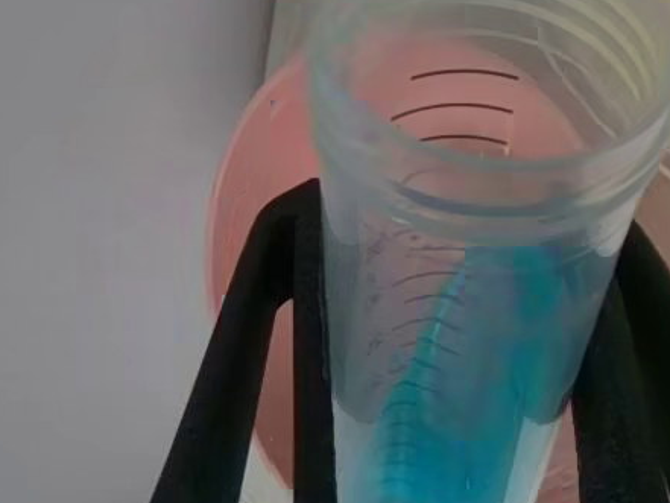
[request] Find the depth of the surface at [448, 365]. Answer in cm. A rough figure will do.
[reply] Roughly 10 centimeters from the viewpoint.
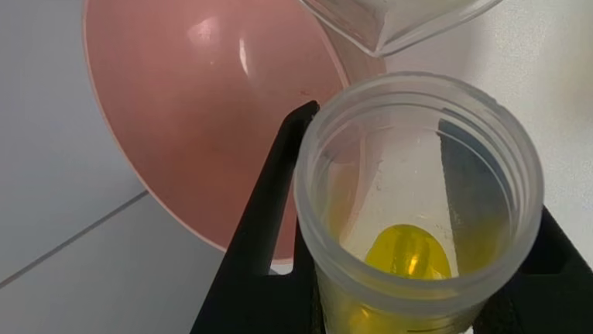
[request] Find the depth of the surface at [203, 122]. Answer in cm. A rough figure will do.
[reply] Roughly 28 centimeters from the viewpoint.
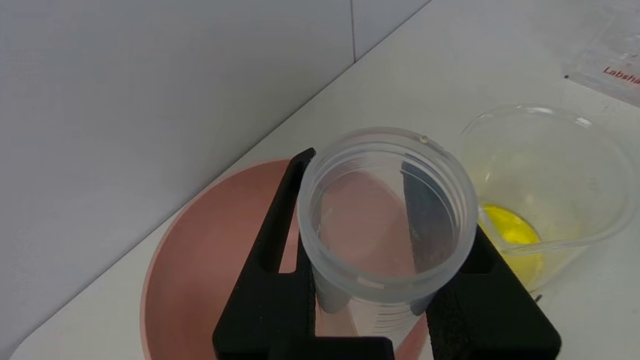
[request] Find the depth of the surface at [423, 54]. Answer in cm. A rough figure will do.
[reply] Roughly 38 centimeters from the viewpoint.
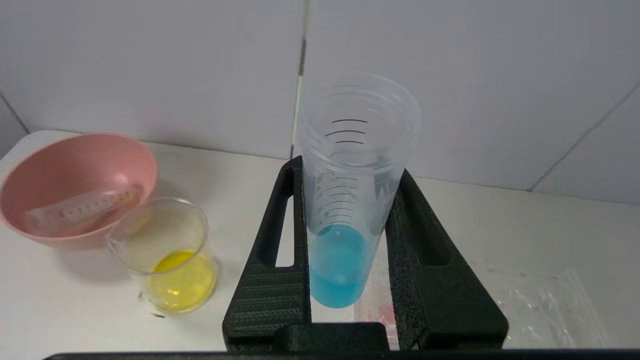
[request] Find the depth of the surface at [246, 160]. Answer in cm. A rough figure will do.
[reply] Roughly 50 centimeters from the viewpoint.
